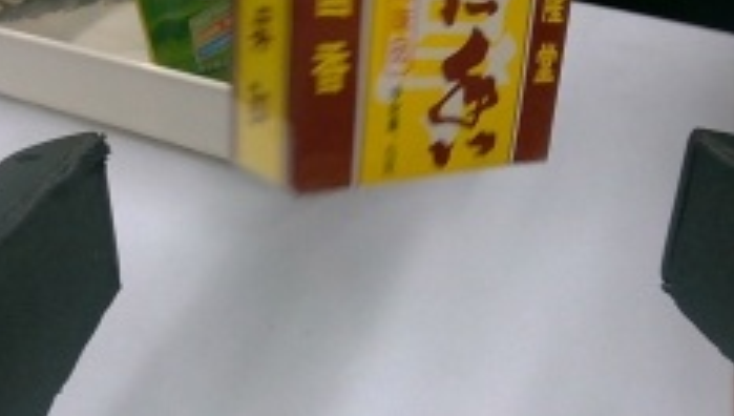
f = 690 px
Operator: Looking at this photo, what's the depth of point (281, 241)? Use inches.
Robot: 11.0 in
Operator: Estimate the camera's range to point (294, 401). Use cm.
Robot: 22.6 cm
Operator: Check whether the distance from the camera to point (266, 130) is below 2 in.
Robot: no
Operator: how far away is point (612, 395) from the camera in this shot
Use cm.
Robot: 23.2 cm
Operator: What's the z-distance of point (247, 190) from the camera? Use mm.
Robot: 300 mm
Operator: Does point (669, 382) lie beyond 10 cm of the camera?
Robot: yes
